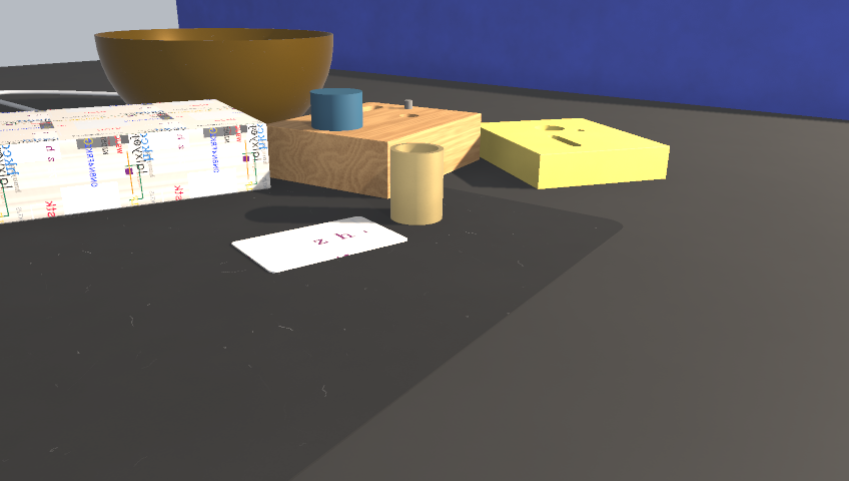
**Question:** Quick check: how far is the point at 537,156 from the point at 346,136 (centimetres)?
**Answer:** ~13.9 cm

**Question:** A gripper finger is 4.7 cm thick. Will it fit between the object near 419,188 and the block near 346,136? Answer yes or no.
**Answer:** No

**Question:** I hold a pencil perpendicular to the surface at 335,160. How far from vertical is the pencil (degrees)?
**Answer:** ~90°

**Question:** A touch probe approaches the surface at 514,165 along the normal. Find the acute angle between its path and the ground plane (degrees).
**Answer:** ~0°

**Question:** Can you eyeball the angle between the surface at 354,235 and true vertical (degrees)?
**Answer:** ~90°

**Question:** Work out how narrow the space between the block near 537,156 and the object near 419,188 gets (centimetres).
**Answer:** ~9.8 cm

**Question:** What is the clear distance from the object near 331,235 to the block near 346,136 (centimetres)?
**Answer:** ~4.5 cm

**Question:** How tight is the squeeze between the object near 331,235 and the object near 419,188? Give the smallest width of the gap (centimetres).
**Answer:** ~1.3 cm

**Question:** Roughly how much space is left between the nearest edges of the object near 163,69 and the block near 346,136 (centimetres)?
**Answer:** ~7.4 cm

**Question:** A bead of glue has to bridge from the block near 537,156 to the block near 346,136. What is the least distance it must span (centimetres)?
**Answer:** ~0.6 cm

